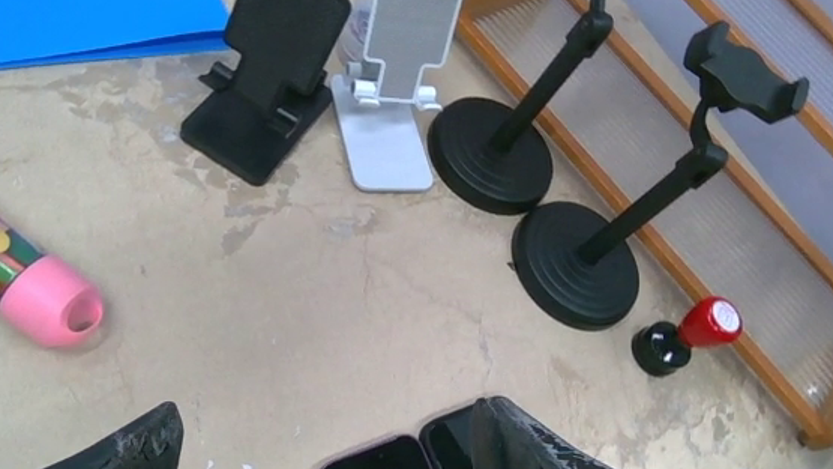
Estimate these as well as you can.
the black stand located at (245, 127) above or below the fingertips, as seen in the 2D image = above
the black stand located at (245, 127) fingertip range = 353mm
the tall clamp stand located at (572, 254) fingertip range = 399mm
